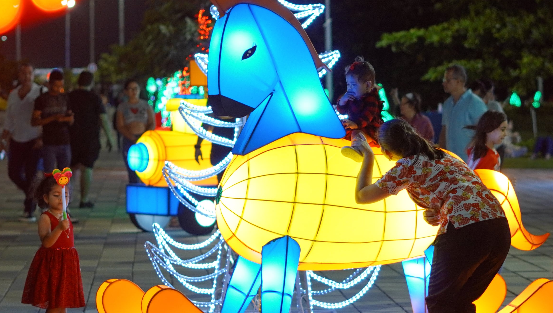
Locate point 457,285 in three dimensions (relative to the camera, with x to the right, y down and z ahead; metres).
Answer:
(0.90, 0.64, 4.96)

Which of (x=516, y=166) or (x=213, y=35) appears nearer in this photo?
(x=213, y=35)

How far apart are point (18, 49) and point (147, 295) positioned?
247 feet

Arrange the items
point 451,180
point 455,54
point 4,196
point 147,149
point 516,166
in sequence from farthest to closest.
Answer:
point 455,54 → point 516,166 → point 4,196 → point 147,149 → point 451,180

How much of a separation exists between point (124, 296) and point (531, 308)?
2192 millimetres

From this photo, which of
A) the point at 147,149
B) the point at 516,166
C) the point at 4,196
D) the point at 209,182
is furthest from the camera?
the point at 516,166

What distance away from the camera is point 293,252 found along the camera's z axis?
508cm

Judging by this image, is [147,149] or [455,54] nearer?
[147,149]

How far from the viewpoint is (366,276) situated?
339 inches

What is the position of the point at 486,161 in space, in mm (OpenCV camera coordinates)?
(1432, 32, 6786)

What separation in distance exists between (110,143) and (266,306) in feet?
52.3

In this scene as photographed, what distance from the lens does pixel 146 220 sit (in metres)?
11.2

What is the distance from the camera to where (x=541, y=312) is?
5490 millimetres

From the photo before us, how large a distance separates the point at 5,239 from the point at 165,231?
1.84 m

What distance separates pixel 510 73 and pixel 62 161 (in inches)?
530

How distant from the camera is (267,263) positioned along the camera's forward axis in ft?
16.7

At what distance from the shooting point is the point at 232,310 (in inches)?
215

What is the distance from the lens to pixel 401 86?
3008 centimetres

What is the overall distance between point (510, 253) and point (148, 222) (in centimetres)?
397

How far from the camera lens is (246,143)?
5390mm

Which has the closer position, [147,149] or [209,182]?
[209,182]

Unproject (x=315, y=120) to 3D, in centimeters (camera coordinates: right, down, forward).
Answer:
(21, -19, 531)

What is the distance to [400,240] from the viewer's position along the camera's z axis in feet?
17.3
